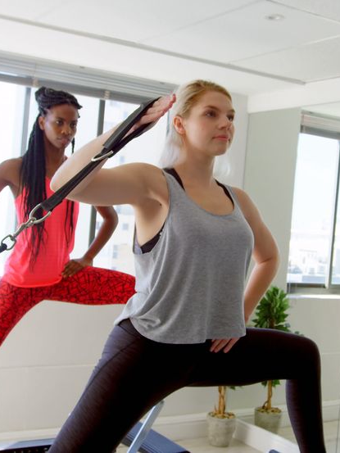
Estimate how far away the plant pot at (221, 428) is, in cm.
448.8
